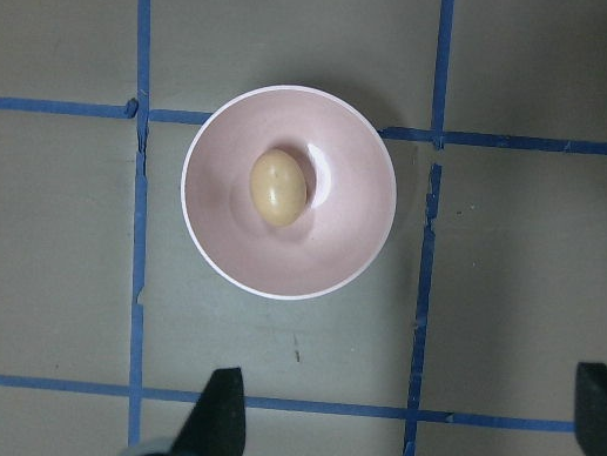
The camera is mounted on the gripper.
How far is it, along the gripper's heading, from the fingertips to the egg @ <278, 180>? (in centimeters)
About 24.6 centimeters along the axis.
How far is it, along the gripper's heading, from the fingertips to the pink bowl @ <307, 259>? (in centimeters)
About 26.2 centimeters along the axis.
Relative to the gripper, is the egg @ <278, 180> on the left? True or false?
True
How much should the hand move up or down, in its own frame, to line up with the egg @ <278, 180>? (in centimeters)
In the tool frame, the vertical correction needed to align with the egg @ <278, 180> is 3.5 centimeters up.
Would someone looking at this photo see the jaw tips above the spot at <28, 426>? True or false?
True.
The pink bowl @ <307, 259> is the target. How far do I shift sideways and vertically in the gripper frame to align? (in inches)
Go 2.2 inches to the left and 1.1 inches down.
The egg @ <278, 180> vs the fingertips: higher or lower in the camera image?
In the camera image, the egg @ <278, 180> appears higher than the fingertips.
